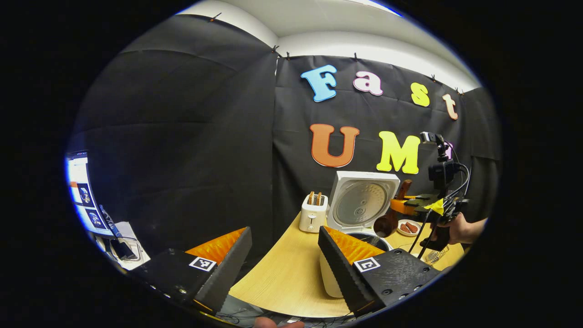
Estimate the distance from the camera to the surface at <336, 69>. Answer: 791 mm.
Looking at this photo, is the surface at <232, 146> or the surface at <270, 209> farther from where the picture was taken? Answer: The surface at <270, 209>.
The surface at <183, 134> nearer to the lens than the surface at <273, 207>? Answer: Yes.
Tell me how far into the scene the surface at <264, 118> sits, measured from the camera. Answer: 824 mm.
Distance of the surface at <329, 91> from the lens? Answer: 839 mm.
